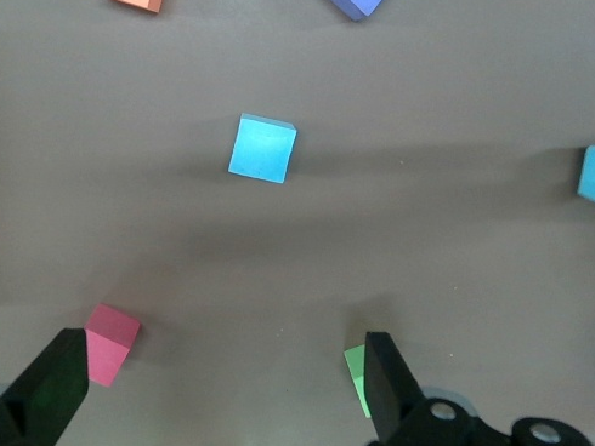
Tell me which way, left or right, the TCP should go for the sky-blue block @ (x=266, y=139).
Should be right.
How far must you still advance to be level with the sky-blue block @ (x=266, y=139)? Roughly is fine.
Estimated 34 centimeters.
